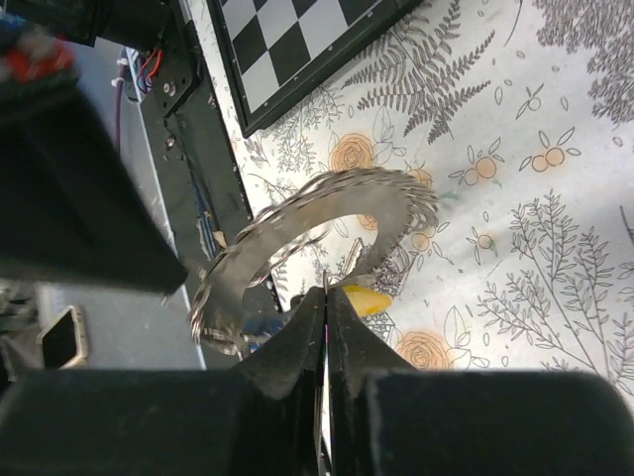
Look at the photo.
point column 345, row 133 camera depth ... 12 in
range to point column 532, row 314 ... 9 in
camera-to-point column 538, row 226 distance ... 9 in
point column 41, row 24 distance from lens ... 15 in
